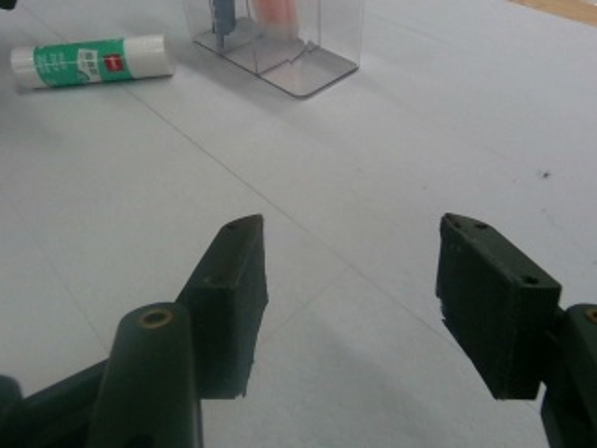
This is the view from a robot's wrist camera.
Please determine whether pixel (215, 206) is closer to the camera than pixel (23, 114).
Yes
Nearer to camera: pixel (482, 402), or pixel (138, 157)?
Pixel (482, 402) is nearer the lens.
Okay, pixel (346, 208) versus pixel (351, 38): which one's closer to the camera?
I'd say pixel (346, 208).
